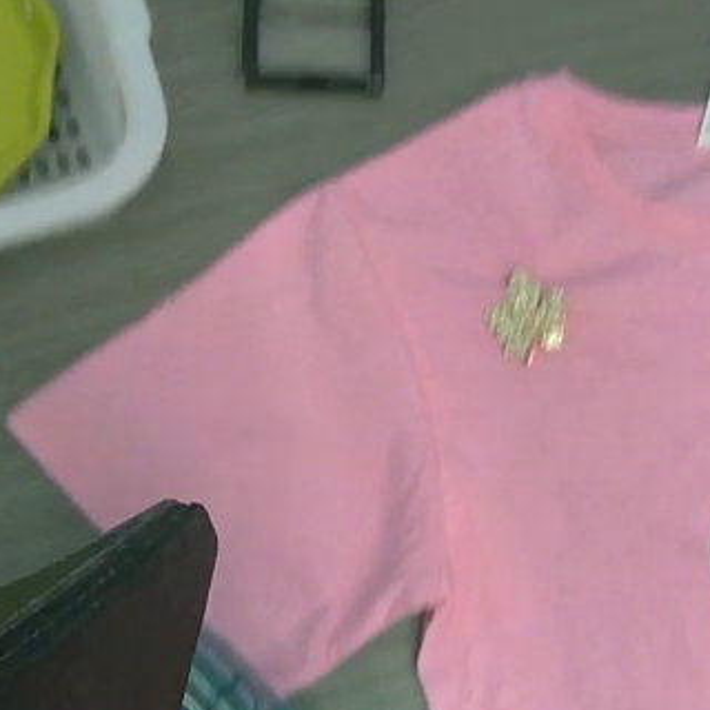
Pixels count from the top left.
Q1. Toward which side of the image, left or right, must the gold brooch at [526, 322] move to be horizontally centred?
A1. left

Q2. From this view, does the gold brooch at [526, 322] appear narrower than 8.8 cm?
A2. Yes.

